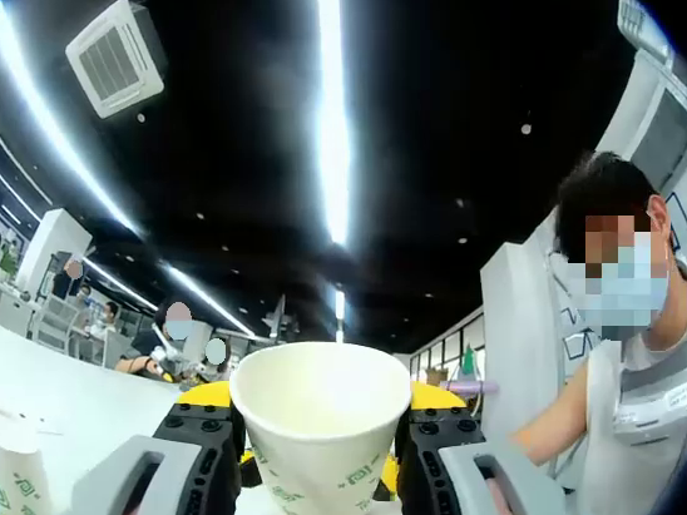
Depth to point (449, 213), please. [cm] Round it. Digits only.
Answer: 268
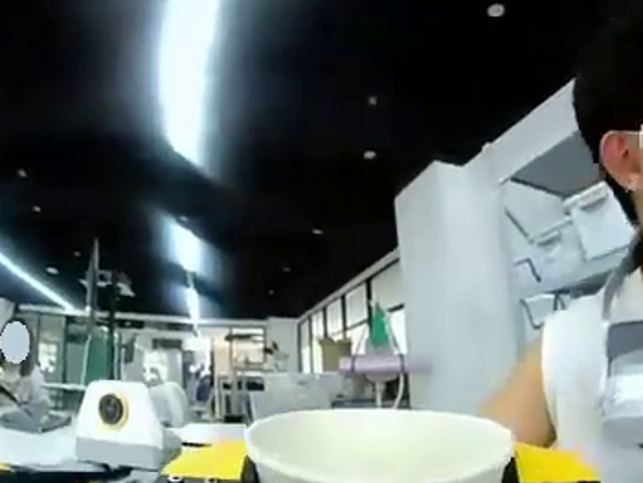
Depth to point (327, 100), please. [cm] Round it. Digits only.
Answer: 260
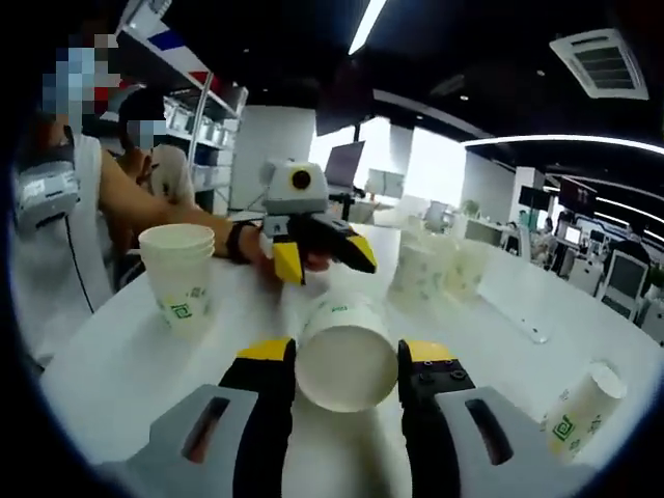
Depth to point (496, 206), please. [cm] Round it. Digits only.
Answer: 477
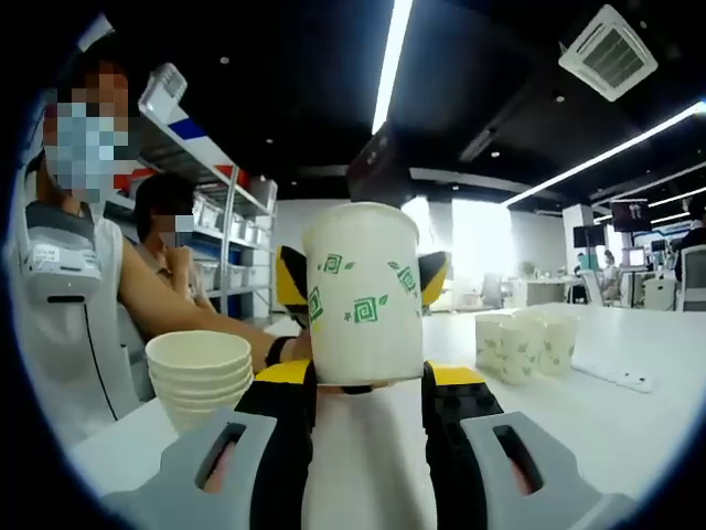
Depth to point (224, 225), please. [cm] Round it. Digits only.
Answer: 199
